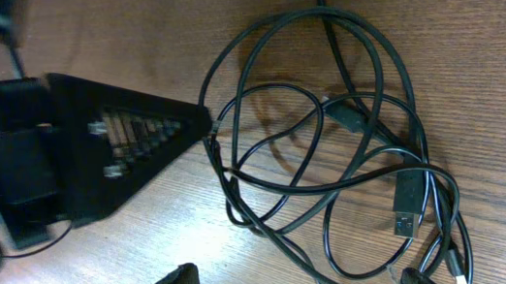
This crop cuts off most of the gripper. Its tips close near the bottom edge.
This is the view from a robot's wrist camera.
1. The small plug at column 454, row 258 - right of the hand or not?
yes
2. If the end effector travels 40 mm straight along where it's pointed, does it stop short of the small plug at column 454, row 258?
yes
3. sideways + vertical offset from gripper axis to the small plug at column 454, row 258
right: 86 mm, down: 49 mm
